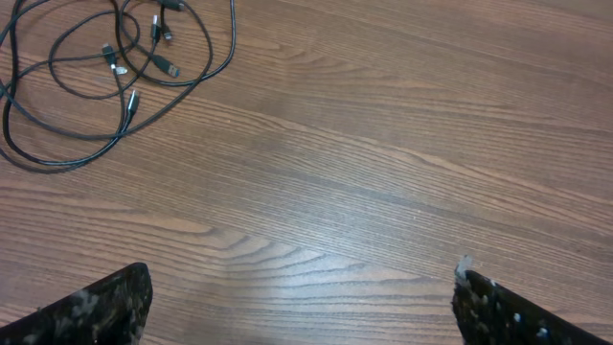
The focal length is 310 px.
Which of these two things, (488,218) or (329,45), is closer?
(488,218)

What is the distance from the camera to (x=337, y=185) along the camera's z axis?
0.40 metres

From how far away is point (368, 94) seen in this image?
1.485ft

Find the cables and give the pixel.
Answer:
[118,69]

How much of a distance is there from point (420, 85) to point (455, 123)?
0.252 feet

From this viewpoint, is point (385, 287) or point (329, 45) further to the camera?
point (329, 45)

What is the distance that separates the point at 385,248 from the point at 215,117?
27.3cm

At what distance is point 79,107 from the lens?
39.0 centimetres

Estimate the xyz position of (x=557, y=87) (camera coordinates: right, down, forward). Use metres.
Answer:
(0.412, -0.141, 0.507)

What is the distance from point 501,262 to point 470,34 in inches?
14.72

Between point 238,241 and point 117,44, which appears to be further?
point 117,44

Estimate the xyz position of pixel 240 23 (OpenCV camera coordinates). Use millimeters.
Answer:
(-101, -227, 471)

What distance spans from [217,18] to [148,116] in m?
0.19

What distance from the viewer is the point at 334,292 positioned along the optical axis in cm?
35.1

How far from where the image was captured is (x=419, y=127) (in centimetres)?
44.3

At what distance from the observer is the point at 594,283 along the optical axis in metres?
0.39

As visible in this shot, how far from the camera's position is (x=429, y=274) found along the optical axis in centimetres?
37.2

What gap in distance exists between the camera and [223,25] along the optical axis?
46.5cm
